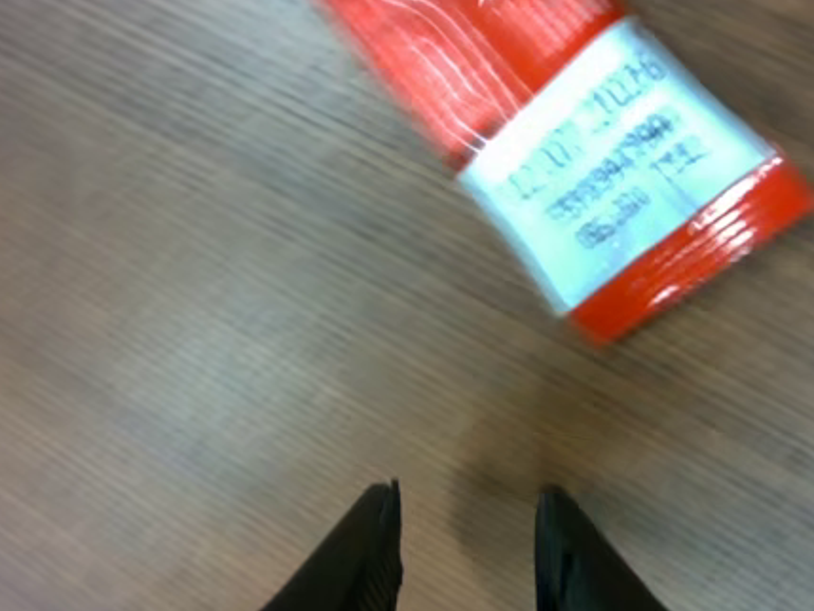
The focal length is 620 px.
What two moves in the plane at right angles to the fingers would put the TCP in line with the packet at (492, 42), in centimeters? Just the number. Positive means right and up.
(+0.3, +6.7)

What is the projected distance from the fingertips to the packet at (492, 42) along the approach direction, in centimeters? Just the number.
1.5

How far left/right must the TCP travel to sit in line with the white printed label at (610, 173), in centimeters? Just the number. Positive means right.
+1.8

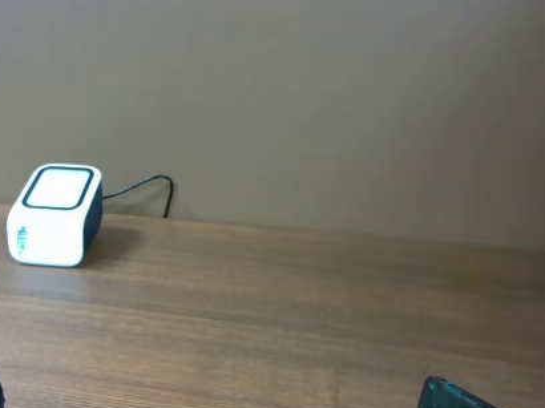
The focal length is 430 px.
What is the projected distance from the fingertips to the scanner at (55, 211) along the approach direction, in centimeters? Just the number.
38.3

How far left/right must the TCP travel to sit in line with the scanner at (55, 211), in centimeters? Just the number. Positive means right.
-17.8

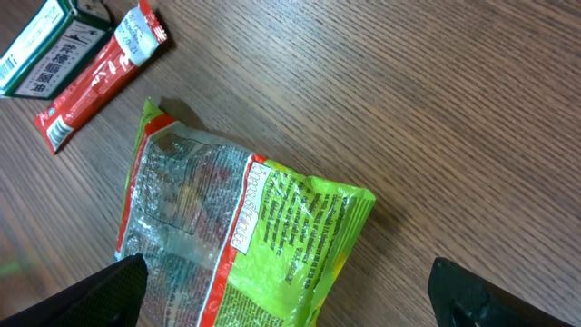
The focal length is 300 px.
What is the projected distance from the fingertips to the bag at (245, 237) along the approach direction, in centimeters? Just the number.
5.6

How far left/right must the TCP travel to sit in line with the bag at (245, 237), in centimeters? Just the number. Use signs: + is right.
-2.3

